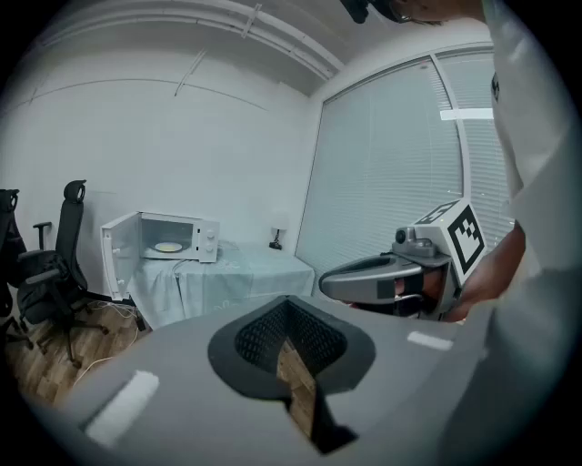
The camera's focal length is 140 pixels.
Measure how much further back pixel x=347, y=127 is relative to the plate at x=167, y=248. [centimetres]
24.8 cm
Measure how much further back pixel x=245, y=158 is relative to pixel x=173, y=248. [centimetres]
47.1 cm
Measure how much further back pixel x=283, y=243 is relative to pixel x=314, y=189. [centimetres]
25.4 cm
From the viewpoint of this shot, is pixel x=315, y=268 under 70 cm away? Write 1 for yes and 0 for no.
0
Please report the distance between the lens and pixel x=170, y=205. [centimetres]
86.6 cm
